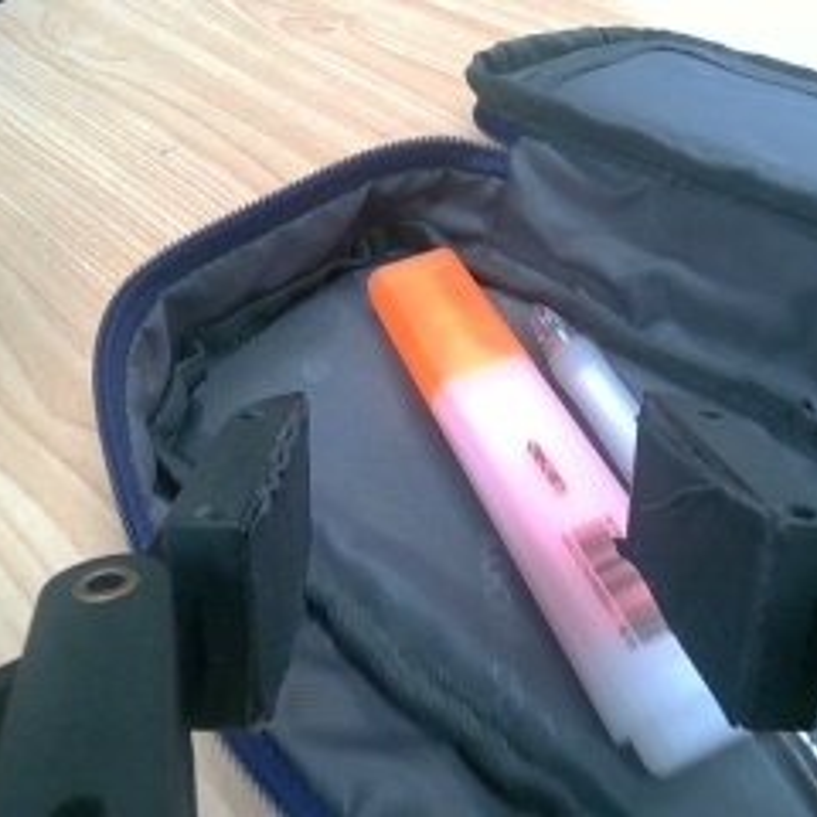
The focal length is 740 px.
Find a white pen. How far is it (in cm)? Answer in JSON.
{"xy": [594, 396], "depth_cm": 16.1}
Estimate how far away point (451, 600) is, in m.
0.142
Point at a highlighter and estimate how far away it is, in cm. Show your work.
Location: (525, 478)
Opposite edges: (419, 258), (698, 757)
Apparent span = √((698 - 419)² + (757 - 258)²) = 572 px
Real span ≈ 12.0 cm
Depth = focal length × real span / apparent span = 740 × 12.0 / 572 = 15.5 cm
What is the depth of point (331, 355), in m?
0.181
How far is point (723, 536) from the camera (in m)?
0.077
